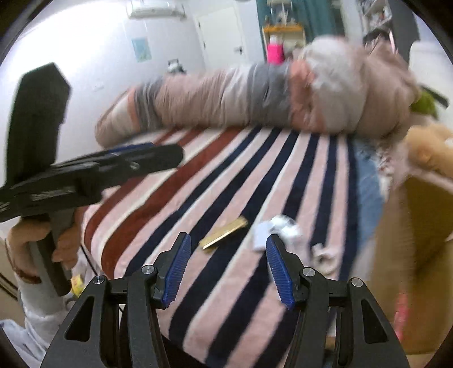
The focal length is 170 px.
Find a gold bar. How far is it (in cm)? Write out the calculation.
Position in the image: (241, 222)
Opposite edges: (200, 246), (246, 219)
Apparent size = sqrt((246 - 200)^2 + (246 - 219)^2) = 53 px
Real size: about 9.1 cm
Distance from the camera = focal length * real size / apparent size = 170 * 9.1 / 53 = 29.2 cm
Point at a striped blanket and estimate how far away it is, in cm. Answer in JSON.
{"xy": [227, 317], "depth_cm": 19.3}
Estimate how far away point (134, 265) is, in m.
0.27
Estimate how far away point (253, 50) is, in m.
2.21
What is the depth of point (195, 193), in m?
0.40
